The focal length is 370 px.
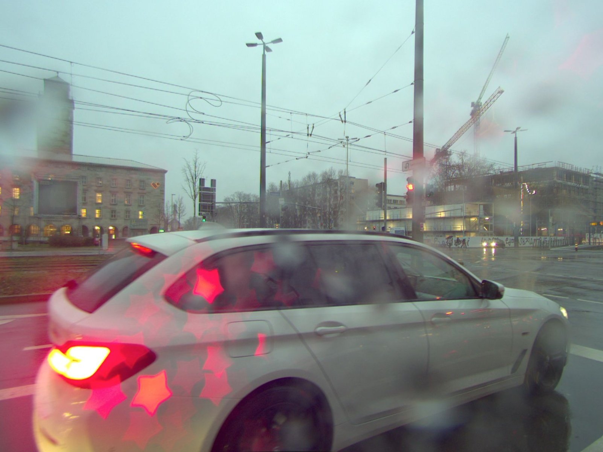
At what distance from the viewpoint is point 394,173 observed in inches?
614

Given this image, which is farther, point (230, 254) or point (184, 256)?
point (230, 254)

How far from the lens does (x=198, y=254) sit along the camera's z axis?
2.03 meters

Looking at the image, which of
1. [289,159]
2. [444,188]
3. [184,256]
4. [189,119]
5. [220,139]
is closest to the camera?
[184,256]

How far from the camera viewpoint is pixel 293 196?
78.1 feet

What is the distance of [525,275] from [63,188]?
54.1 meters

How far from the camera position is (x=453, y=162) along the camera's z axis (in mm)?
14565

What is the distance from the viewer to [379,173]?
15730mm

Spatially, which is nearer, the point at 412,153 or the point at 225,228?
the point at 225,228

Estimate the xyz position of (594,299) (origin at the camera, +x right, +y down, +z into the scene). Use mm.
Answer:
(6321, 1524, 8191)

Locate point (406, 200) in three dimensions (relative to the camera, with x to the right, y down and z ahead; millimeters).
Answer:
(4288, -984, 15415)

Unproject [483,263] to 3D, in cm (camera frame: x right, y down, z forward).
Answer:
(186, 37, 386)

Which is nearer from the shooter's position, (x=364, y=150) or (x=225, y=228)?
(x=225, y=228)

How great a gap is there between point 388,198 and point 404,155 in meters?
1.79

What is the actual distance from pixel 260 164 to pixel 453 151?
12402 mm

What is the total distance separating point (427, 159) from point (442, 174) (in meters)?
0.85

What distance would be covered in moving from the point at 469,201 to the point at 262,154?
209 feet

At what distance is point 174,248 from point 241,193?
638 millimetres

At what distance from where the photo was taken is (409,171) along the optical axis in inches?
602

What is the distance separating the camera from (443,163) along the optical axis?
14.6 metres

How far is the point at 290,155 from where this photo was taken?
23.6 metres

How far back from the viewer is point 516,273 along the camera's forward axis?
3.75 meters

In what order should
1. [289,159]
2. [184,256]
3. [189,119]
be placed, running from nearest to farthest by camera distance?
[184,256], [189,119], [289,159]
